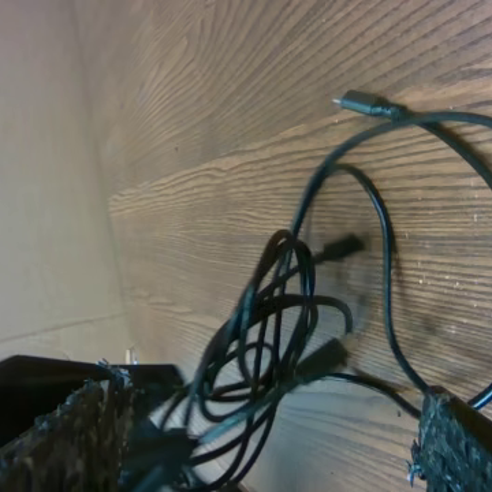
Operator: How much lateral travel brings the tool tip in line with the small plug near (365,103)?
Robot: 46 millimetres to the right.
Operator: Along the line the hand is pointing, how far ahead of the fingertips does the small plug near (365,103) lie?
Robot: Around 178 millimetres.
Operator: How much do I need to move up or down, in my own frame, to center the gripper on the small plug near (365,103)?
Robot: 41 millimetres up.
